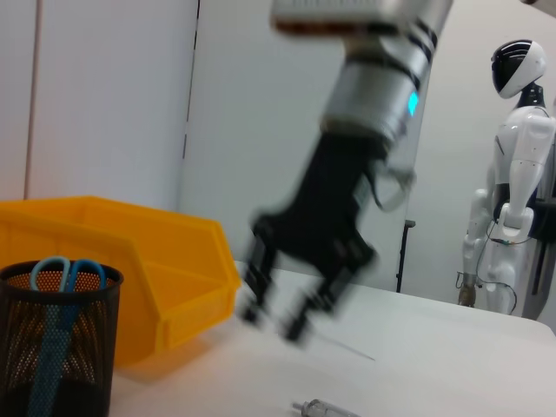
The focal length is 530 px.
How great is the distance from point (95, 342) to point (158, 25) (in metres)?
0.56

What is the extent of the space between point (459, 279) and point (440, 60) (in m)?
1.07

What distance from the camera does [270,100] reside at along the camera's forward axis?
895 mm

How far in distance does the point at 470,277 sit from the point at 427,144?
2.233 feet

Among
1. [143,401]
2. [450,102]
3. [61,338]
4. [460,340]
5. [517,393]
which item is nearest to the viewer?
[61,338]

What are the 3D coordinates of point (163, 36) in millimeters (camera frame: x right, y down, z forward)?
(-164, -265, 807)

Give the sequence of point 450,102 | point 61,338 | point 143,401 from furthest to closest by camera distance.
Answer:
point 450,102
point 143,401
point 61,338

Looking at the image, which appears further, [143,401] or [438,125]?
[438,125]

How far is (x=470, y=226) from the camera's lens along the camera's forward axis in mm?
2409

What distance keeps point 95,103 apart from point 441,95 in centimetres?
223.7

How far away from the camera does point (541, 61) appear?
6.349 feet

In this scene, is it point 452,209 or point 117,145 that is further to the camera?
point 452,209

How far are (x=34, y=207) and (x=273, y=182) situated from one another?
434 millimetres

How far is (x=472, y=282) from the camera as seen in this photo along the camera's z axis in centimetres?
242.7

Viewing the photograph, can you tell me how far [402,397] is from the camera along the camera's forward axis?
1.569ft

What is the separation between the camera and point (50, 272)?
40.4 cm

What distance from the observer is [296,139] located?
2.911 feet

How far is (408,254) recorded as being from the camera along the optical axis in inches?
106.81

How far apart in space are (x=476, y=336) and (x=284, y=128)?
0.44 m

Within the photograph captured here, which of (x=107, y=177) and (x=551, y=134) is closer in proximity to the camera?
(x=107, y=177)

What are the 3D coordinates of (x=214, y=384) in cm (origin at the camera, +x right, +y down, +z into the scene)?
(-5.0, 15.0, 45.7)

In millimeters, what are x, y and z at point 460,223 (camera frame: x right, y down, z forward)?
(929, 65, 2619)

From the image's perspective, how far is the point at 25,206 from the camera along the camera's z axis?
542 mm
